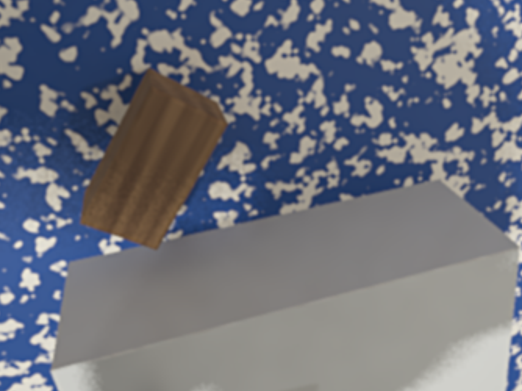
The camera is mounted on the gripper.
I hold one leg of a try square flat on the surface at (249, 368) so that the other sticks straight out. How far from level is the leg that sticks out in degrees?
90
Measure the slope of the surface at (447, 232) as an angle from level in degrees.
90
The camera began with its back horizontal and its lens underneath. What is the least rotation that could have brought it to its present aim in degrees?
29
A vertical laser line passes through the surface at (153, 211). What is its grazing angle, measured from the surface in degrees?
90
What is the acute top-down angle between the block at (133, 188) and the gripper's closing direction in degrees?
58
